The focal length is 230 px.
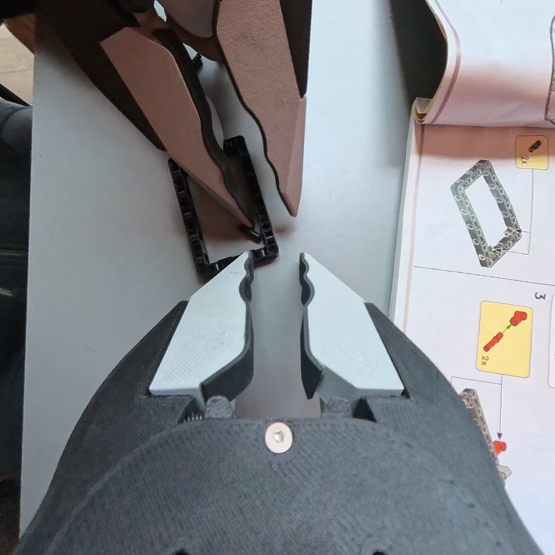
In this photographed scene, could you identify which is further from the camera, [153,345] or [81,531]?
[153,345]

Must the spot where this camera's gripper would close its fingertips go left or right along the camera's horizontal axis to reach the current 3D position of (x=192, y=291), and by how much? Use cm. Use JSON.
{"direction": "left", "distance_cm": 5.8}

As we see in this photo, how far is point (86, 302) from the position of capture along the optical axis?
0.531 feet

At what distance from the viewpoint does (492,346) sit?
0.142 m

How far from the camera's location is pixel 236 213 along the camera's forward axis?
0.472ft

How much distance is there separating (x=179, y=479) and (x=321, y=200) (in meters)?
0.156

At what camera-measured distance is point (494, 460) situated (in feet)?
0.443

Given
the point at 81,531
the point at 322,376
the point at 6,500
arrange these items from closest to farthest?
the point at 81,531
the point at 322,376
the point at 6,500

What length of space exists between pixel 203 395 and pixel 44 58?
0.289 metres

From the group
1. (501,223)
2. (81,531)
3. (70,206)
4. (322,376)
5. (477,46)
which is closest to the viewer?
(81,531)

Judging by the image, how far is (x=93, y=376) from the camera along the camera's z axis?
0.156 m

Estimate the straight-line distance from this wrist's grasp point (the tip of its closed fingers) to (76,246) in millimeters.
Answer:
144

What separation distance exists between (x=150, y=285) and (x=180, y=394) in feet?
0.392

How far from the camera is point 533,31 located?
123 mm

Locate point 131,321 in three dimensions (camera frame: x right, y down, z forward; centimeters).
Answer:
(-9.9, 3.0, 15.9)

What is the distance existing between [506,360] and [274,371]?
5.54 inches

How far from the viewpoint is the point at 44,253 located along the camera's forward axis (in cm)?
16.7

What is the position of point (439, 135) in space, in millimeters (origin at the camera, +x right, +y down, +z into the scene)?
(109, -96, 157)

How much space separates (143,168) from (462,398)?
0.261 metres

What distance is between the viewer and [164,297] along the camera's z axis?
0.523 feet

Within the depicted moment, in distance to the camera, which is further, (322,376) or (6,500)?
(6,500)

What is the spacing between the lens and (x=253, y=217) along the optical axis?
16.0 centimetres

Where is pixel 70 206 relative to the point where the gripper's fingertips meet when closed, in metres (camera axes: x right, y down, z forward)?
(-0.151, -0.038, 0.017)

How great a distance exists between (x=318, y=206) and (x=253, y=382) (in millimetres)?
126

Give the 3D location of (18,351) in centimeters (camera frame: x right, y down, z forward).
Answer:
(-30.8, 8.8, 27.7)

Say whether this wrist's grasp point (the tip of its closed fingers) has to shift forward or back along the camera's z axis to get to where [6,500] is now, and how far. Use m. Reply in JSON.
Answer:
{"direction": "forward", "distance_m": 0.623}

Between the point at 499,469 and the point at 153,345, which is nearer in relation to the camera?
the point at 153,345
